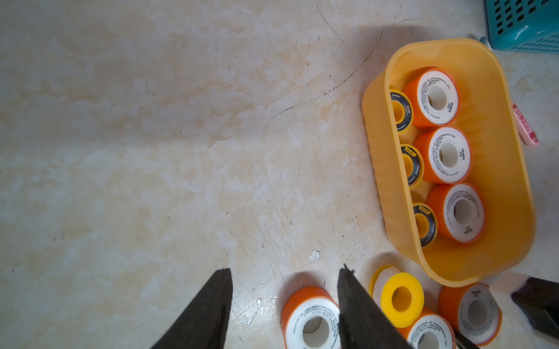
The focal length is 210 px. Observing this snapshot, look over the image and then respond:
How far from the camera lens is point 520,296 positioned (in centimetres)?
19.1

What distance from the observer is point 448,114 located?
0.27m

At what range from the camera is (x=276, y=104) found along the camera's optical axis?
249mm

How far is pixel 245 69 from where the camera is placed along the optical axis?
244 millimetres

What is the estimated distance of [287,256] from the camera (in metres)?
0.25

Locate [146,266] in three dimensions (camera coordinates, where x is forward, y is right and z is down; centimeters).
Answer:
(22.0, -13.8, 8.9)

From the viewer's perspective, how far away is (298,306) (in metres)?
0.23

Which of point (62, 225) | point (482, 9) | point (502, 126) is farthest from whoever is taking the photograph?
point (482, 9)

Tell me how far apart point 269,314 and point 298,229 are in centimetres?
9.4

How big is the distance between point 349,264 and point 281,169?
0.453 feet

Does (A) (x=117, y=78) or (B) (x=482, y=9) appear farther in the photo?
(B) (x=482, y=9)

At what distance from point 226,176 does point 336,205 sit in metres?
0.14

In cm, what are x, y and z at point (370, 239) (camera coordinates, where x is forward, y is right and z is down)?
(26.7, 11.5, 7.6)

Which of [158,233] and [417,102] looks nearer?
[158,233]

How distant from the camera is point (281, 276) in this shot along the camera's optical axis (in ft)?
0.81

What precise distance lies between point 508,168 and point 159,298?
0.42 meters

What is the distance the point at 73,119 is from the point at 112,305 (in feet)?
0.60

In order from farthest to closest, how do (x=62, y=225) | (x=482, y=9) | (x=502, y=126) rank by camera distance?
1. (x=482, y=9)
2. (x=502, y=126)
3. (x=62, y=225)

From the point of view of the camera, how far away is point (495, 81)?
0.789 feet

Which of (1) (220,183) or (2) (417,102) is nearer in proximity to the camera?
(1) (220,183)

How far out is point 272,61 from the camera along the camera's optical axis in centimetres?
25.0

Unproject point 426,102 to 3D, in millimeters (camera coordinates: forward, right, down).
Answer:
(259, 185, -85)

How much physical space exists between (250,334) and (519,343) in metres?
0.39
